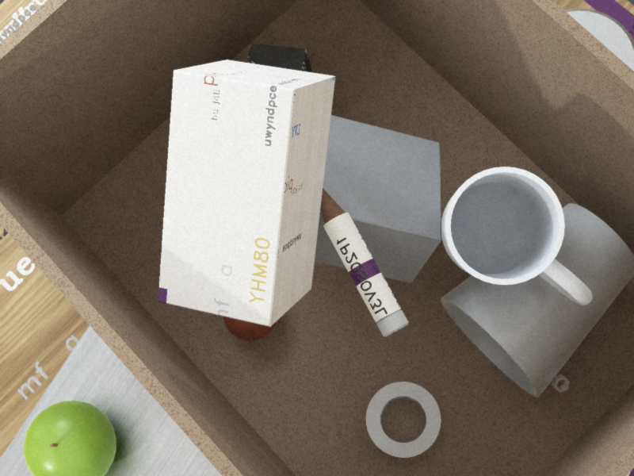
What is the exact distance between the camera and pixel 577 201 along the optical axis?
2.406ft

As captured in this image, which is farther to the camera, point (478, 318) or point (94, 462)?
point (94, 462)

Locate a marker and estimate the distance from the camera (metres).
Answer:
(362, 267), 0.591 metres

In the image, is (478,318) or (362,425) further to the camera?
(362,425)

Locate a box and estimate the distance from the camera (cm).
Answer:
(243, 188), 52.8 cm

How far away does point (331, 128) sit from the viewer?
2.130ft

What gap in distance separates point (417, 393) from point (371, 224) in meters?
0.148

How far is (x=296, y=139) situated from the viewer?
52.6 cm

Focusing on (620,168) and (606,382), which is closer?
(620,168)

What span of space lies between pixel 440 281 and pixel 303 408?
5.36 inches

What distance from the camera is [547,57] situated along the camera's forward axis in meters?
0.585

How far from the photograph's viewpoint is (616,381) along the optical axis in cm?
70.7

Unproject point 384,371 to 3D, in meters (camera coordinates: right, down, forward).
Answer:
(0.049, 0.096, 0.723)

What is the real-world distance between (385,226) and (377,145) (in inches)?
2.52

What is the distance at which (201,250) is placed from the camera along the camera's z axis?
54.4 cm

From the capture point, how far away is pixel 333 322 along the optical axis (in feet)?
2.409

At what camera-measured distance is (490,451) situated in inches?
27.72

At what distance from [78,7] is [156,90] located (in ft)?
0.504

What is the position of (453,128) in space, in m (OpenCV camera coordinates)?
(0.103, -0.082, 0.758)
